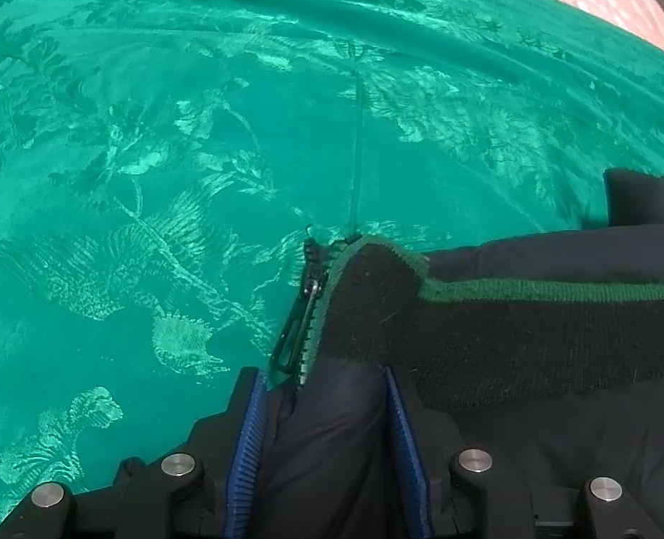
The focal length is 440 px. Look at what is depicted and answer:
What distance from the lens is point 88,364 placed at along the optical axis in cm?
11.5

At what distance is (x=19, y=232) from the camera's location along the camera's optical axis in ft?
0.45

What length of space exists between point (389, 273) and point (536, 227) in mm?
110

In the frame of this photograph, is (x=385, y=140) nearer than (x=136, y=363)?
No

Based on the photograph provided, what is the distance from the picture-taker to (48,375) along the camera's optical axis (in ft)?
0.36

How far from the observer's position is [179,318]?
131mm

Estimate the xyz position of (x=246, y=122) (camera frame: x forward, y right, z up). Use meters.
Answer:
(0.196, -0.040, 0.069)

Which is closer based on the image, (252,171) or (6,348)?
(6,348)

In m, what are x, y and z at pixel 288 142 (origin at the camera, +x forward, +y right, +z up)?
(0.192, -0.020, 0.057)

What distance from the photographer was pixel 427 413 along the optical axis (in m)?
0.09

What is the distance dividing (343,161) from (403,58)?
132 mm

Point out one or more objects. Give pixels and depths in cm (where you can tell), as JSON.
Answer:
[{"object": "green bedspread", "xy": [73, 151], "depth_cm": 16.7}, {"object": "knit collar band", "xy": [608, 323]}, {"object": "zipper", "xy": [300, 317]}]

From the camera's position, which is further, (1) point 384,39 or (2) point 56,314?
(1) point 384,39

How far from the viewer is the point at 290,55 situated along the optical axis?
0.801ft

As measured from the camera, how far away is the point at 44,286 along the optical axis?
0.13 metres

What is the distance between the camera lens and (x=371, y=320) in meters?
0.12

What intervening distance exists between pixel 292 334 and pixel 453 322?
4.8 centimetres

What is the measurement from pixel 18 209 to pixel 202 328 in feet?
0.32
